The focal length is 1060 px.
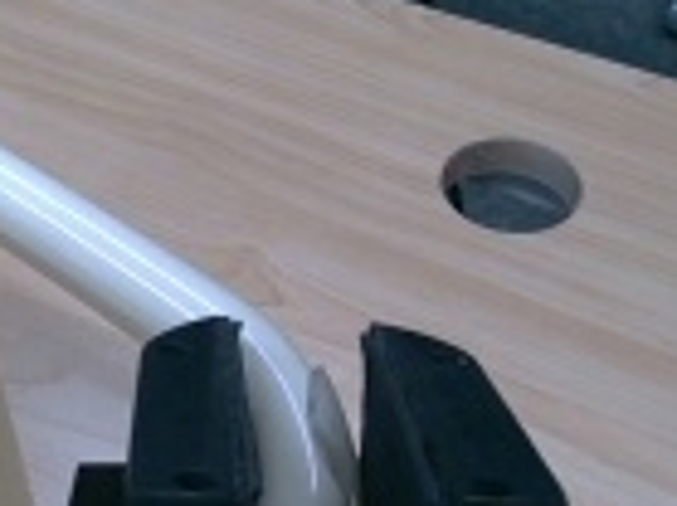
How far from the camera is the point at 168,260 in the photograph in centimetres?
14.6

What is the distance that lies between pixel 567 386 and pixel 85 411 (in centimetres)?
15.0

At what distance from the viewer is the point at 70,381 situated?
12.99 inches

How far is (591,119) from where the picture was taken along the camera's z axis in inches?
16.64

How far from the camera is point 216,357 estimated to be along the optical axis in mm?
96

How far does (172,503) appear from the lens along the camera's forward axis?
7.3cm

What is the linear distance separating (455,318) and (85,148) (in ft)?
0.520

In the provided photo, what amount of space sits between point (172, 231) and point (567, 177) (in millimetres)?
146

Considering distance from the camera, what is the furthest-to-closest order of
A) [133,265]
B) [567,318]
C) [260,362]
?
[567,318], [133,265], [260,362]

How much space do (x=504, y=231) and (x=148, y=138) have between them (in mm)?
139

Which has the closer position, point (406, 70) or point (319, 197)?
point (319, 197)

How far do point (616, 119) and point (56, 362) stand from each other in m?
0.231

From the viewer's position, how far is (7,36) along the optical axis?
456mm

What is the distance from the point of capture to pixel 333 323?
350 mm

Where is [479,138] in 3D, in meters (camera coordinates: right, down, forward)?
(0.051, -0.042, 0.414)

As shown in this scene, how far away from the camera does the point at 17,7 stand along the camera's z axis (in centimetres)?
46.9

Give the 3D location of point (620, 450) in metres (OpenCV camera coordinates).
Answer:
(0.082, 0.059, 0.320)

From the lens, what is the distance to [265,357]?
0.402ft

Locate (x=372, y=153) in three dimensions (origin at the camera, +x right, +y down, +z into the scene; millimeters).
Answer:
(11, -37, 407)

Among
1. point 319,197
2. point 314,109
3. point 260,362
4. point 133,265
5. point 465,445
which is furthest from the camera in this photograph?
point 314,109

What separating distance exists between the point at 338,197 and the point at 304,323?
6.1 cm

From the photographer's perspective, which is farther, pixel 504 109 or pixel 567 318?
pixel 504 109
